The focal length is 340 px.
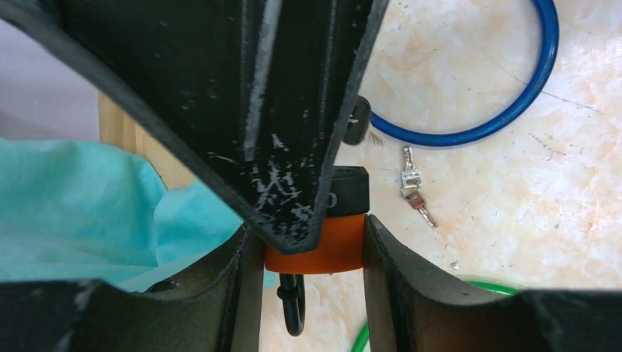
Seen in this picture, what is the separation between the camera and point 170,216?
39.6 centimetres

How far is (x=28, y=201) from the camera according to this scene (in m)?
0.366

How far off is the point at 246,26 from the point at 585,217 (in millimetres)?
314

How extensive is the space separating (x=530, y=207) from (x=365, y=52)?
27.9 centimetres

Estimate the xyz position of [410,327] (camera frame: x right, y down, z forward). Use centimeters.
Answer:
(2.1, 3.2, 6.9)

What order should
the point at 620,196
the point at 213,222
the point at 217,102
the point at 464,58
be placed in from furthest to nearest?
the point at 213,222
the point at 464,58
the point at 620,196
the point at 217,102

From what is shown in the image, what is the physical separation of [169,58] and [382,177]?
300 mm

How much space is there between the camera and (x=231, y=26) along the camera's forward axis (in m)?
0.063

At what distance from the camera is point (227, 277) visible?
8.3 centimetres

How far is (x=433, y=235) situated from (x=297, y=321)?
0.675ft

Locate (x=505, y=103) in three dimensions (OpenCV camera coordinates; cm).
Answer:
(17.1, -6.3, 29.1)

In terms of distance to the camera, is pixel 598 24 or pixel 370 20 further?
pixel 598 24

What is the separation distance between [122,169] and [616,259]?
0.543 meters

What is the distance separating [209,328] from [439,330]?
0.043m

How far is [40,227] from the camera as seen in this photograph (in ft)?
1.169

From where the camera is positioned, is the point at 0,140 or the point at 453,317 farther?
the point at 0,140

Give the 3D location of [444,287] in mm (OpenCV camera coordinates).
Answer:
(29, 24, 72)

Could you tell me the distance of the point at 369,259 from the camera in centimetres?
12.4

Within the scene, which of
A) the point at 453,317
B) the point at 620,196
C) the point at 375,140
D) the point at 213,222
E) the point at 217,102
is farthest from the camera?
the point at 213,222

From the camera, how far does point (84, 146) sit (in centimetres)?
44.7

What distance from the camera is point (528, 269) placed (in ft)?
0.928

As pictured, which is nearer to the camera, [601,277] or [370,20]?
[370,20]

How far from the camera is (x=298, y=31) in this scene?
0.068m
